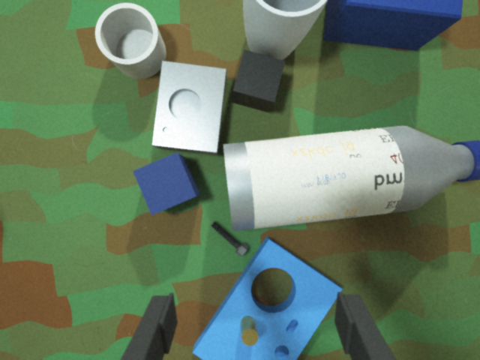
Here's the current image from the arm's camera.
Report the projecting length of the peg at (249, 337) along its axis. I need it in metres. 0.02
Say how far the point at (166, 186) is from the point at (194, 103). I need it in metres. 0.07
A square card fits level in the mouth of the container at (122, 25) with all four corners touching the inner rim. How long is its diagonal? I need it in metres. 0.04
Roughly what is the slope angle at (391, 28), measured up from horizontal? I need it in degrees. 90
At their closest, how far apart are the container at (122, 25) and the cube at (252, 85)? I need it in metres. 0.06
